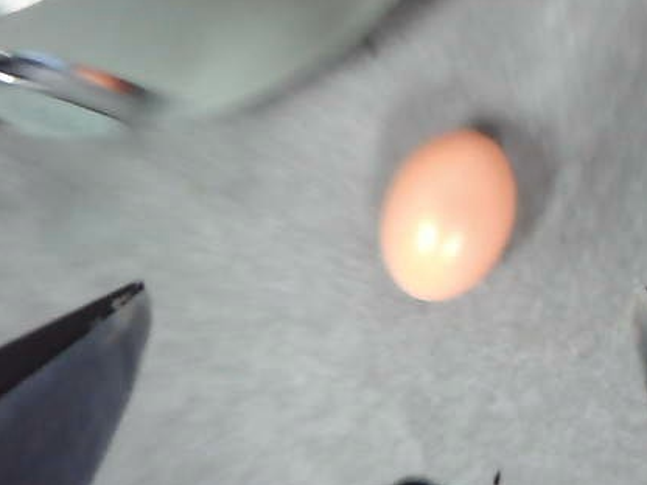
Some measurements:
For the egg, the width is 5 centimetres.
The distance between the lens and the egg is 23 centimetres.
